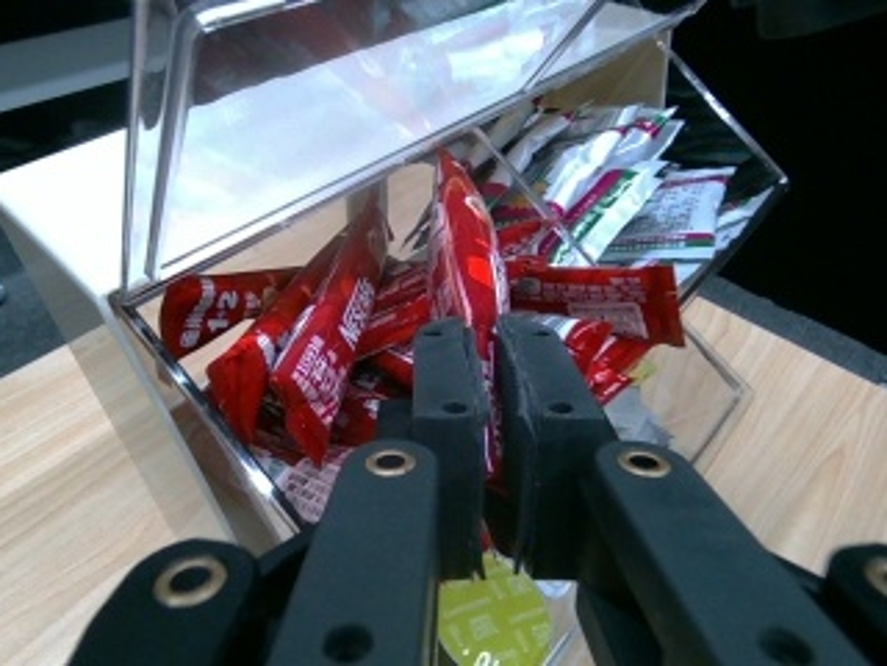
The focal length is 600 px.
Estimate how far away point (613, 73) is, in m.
0.282
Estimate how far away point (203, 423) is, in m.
0.147
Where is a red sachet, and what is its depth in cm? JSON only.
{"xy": [311, 367], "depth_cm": 14.0}
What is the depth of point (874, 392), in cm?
45.1
